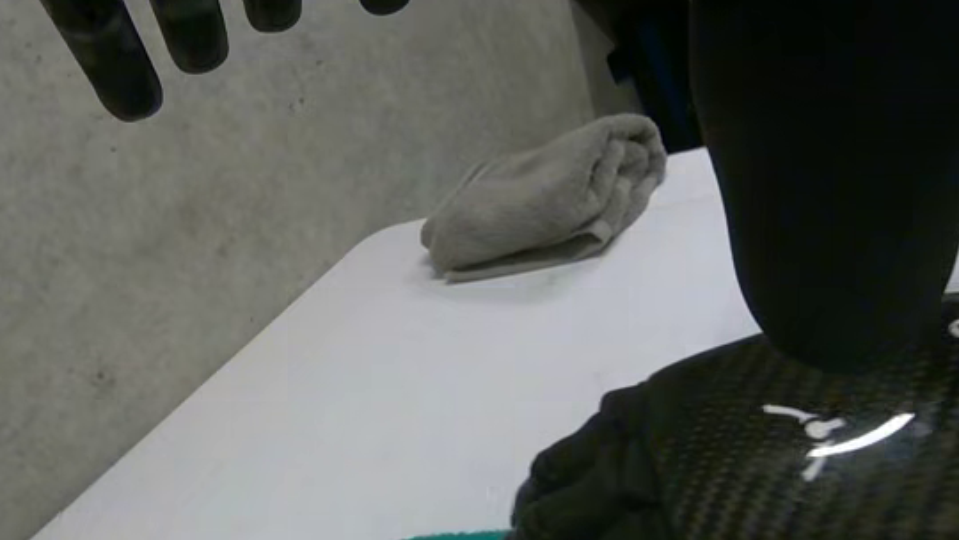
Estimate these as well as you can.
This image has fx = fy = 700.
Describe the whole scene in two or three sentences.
A folded grey towel rests near the far edge of a white tabletop, with a plain grey concrete surface beyond it. Dark robotic fingers hang into view at the top left, and a black robotic arm and hand with a glossy woven-pattern shell fill the right side. A sliver of something green shows at the bottom edge.

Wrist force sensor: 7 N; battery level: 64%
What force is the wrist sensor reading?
The wrist force sensor is reading 7 N.

What would the grey towel at pixel (544,198) measure tip to tip, in centimetres?
Approx. 24.0 cm

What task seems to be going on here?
Possibly handling or folding towels

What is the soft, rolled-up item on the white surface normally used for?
Drying or wiping things

